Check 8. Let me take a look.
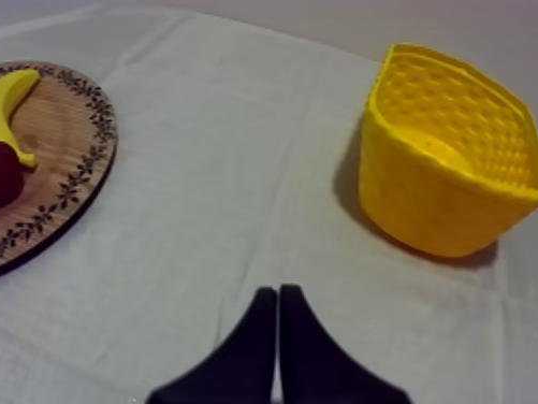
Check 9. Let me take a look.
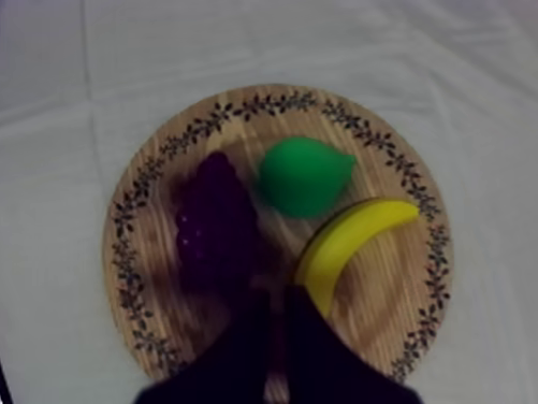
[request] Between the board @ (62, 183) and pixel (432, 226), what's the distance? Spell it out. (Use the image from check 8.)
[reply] Twelve inches
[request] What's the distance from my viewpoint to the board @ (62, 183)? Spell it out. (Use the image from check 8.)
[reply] Twelve inches
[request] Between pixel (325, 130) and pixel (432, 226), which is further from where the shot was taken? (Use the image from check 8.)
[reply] Pixel (325, 130)
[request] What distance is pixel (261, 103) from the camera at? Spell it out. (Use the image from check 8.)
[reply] Eighteen inches
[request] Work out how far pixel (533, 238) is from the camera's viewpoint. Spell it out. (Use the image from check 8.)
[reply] Sixteen inches
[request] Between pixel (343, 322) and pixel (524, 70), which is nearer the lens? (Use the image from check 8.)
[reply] Pixel (343, 322)
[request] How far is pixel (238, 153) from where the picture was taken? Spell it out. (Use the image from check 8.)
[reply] Fifteen inches
